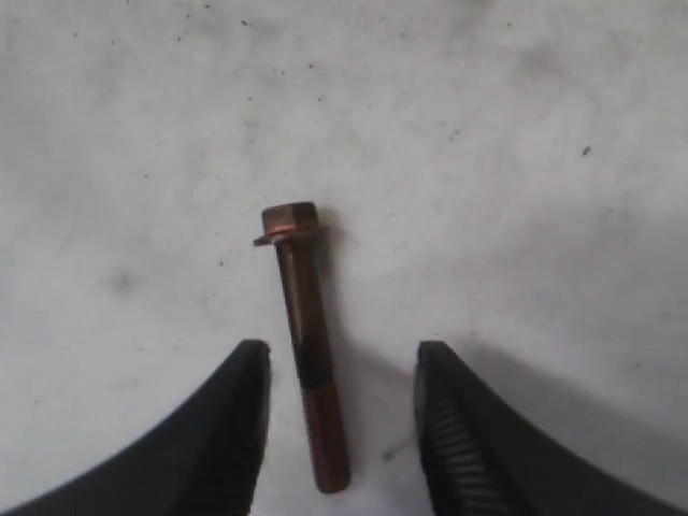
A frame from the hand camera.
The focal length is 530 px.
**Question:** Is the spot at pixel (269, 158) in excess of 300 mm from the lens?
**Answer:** No

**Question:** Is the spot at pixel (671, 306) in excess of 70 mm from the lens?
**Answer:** Yes

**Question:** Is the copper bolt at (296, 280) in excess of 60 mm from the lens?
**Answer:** Yes

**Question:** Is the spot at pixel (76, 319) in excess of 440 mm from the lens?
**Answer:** No

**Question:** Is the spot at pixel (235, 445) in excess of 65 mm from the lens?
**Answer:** Yes

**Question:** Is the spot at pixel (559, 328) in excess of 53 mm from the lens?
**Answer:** Yes

